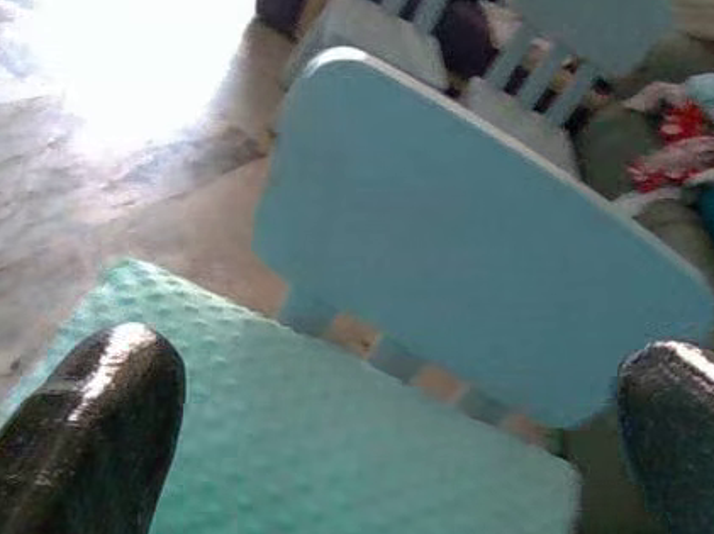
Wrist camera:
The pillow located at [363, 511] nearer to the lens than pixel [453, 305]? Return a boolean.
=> True
